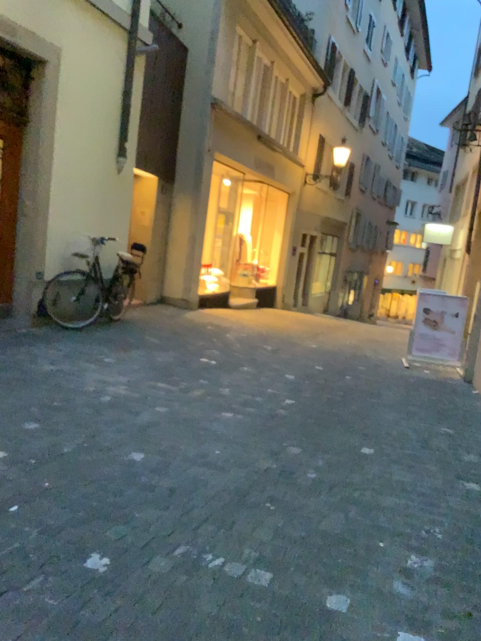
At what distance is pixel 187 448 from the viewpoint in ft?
10.9

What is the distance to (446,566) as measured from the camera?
2.33 m

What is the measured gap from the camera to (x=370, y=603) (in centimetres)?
203

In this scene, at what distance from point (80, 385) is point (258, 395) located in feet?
4.86

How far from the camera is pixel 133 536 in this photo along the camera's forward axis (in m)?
2.31

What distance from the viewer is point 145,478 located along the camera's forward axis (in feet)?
9.40

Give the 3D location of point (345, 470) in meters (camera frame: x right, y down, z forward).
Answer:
(0.64, 0.95, 3.25)

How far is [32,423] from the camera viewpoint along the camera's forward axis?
11.2 feet

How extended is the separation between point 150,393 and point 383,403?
210cm

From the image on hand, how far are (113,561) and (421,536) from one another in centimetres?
143

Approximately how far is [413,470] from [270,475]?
3.15ft

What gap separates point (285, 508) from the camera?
8.82ft

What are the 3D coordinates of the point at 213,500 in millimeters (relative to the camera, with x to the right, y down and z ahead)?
(-133, 936, 2689)

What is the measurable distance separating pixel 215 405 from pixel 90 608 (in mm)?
2431

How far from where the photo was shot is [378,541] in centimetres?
247

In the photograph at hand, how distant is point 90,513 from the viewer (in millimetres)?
2467

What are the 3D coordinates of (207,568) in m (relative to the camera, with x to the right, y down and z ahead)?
(-0.13, 1.01, 2.14)
